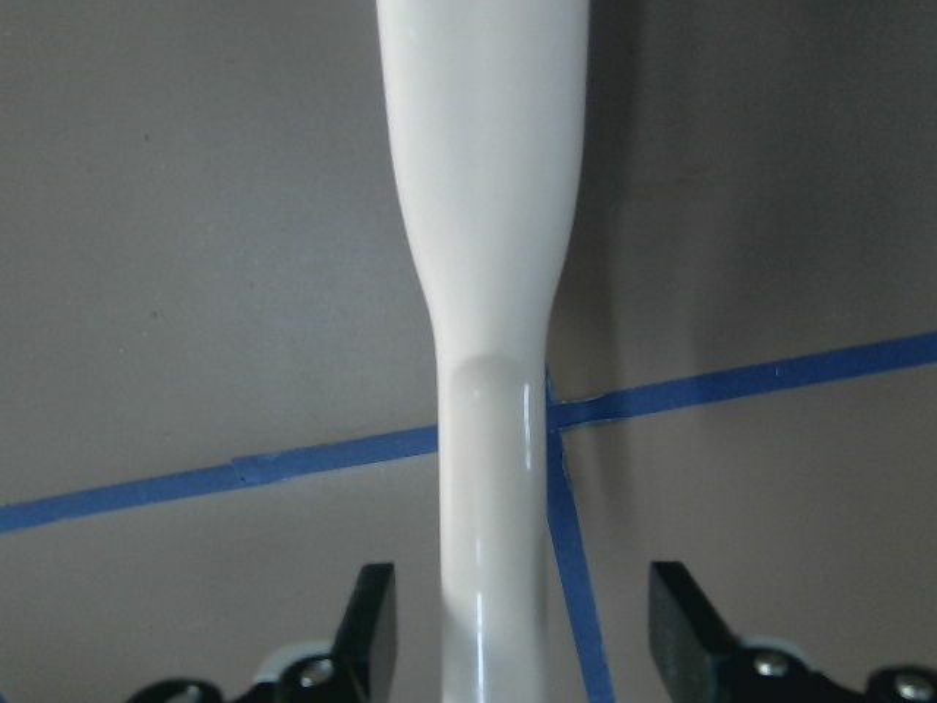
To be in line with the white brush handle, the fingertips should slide 1.0 cm left.
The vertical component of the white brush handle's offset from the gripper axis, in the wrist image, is 11.3 cm up.
